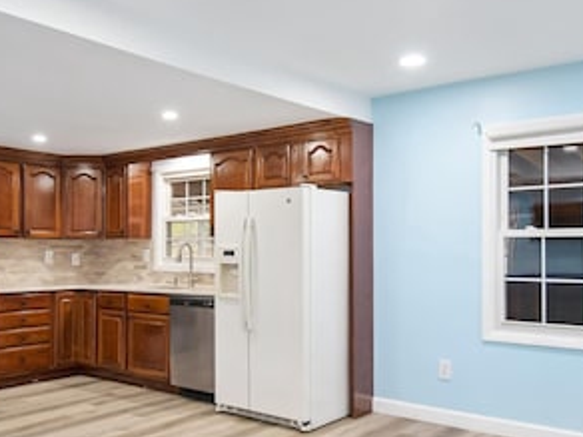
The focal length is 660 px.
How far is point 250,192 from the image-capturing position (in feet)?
15.4

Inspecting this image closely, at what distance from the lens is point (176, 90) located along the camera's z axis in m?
3.91

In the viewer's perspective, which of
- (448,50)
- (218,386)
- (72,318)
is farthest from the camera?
(72,318)

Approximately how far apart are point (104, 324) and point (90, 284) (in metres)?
1.08

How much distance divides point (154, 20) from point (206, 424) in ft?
8.93

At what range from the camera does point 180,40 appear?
11.2 ft

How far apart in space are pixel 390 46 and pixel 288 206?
1315mm

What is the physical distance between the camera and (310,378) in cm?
437

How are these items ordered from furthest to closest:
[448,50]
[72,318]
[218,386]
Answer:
1. [72,318]
2. [218,386]
3. [448,50]

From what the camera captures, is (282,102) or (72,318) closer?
(282,102)

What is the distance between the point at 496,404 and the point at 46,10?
11.5ft

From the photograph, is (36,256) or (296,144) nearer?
(296,144)

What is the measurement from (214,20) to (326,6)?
563mm

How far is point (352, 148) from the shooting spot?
4.73 m

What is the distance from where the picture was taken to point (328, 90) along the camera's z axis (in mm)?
4503

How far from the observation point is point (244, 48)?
369 centimetres

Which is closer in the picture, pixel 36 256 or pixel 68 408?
pixel 68 408

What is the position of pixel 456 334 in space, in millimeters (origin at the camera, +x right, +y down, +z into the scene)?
(1099, 781, 4447)

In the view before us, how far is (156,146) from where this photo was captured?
6101 mm

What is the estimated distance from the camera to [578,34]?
3548 millimetres

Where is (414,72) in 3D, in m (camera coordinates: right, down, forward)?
(0.77, -0.92, 4.23)

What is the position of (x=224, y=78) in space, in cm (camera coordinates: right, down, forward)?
(-38, -79, 371)

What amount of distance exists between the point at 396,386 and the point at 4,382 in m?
3.39
